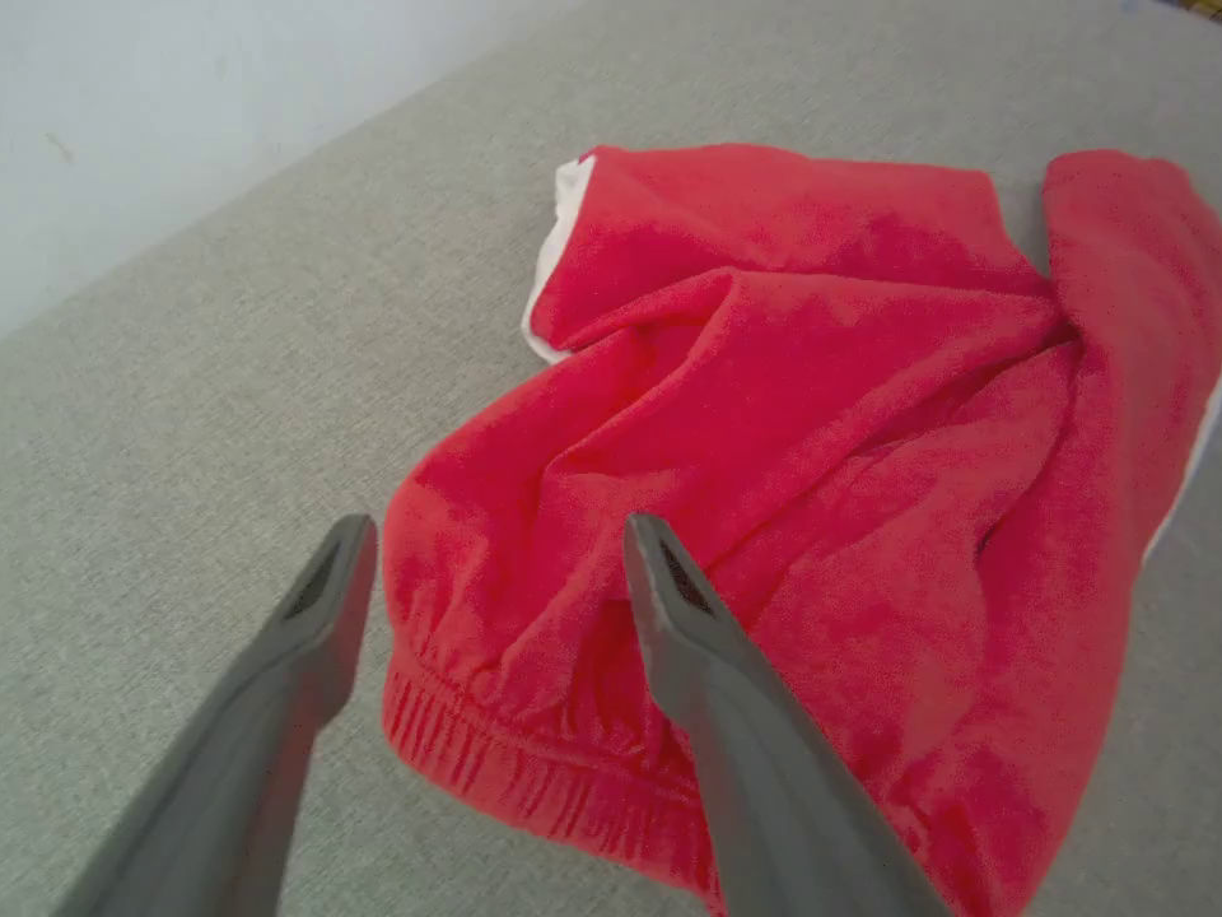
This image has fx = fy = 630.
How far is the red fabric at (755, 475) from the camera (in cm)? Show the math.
True size ≈ 16.6 cm
Opposite edges: (507, 395), (1127, 595)
Size in the image = √((1127 − 507)² + (595 − 395)²) = 651 px
Distance = focal length × true size / size in the image = 630 × 16.6 / 651 = 16.1 cm
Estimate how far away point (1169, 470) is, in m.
0.175
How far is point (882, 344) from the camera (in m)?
0.178
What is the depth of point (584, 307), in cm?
19.9
